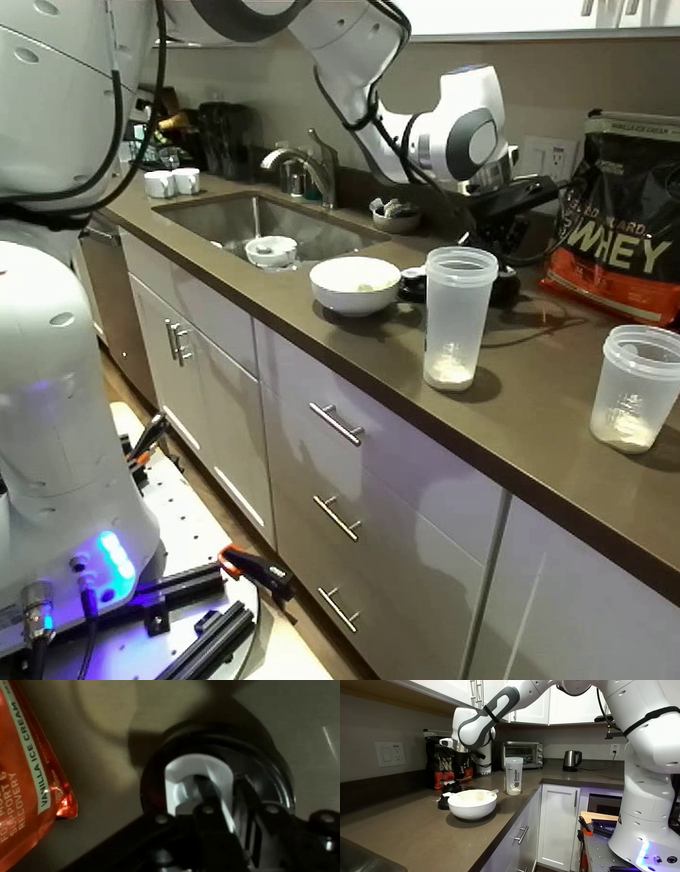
- Let me know the depth of the black lid near x=247, y=758.
- 172mm.
- Figure out the depth difference between pixel x=88, y=812 and the closer pixel x=186, y=780
- 112mm.
- How far off is the black lid near x=247, y=758 from pixel x=88, y=812?
- 164mm.
